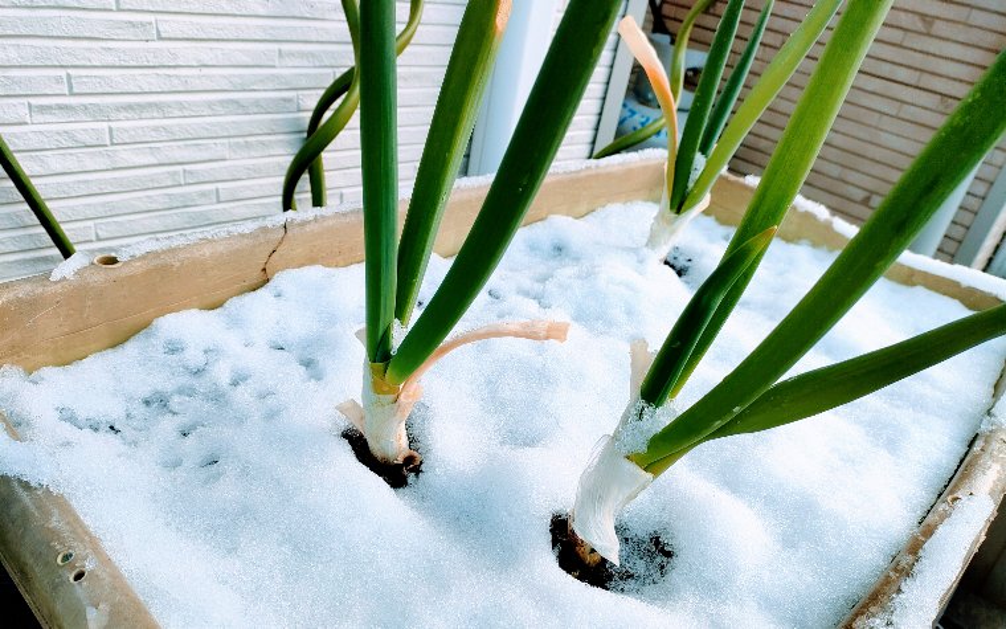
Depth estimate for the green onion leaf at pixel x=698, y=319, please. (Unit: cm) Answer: 38.5 centimetres
